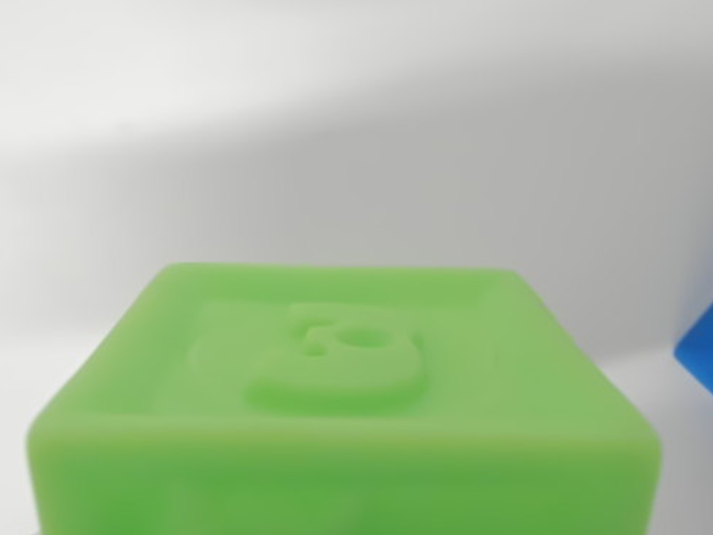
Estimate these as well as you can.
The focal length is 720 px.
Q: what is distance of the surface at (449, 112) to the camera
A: 162 mm
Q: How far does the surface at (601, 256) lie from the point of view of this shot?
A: 170 mm
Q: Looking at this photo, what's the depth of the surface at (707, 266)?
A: 171 mm
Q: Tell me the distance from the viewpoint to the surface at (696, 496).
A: 186 mm
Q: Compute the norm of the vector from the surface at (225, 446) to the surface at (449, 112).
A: 112 mm
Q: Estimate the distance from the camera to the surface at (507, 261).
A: 172 mm
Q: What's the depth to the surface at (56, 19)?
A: 158 mm
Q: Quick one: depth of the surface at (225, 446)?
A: 68 mm
